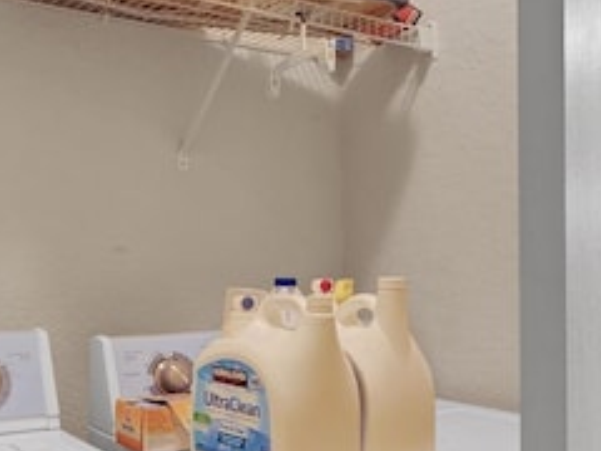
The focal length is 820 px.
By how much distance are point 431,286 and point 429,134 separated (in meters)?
0.40

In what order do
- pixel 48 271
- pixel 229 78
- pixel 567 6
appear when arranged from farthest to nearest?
pixel 229 78 → pixel 48 271 → pixel 567 6

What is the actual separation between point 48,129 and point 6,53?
7.5 inches

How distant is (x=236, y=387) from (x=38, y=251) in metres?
0.78

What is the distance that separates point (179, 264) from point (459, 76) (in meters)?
0.86

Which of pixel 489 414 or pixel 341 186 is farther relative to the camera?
pixel 341 186

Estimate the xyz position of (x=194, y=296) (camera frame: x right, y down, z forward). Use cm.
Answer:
(-28, 19, 212)

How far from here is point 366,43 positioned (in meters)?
2.15

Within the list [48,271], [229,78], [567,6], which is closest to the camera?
[567,6]

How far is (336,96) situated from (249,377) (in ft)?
4.41

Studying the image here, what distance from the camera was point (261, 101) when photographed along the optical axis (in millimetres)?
2294

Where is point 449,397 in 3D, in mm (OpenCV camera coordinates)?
(378, 444, 2116)

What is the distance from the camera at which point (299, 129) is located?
7.77 ft

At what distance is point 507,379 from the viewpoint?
1.99m

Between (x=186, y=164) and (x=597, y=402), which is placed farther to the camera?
(x=186, y=164)

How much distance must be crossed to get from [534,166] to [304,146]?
173cm

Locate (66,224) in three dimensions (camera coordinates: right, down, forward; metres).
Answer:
(-0.56, 0.00, 1.92)

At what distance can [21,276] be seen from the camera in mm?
1842

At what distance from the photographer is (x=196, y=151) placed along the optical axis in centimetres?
215

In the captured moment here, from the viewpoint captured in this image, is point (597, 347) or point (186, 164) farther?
point (186, 164)

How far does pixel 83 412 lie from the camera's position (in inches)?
74.7

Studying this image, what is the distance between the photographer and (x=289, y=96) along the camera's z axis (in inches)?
92.7

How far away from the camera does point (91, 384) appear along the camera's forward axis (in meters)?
1.80
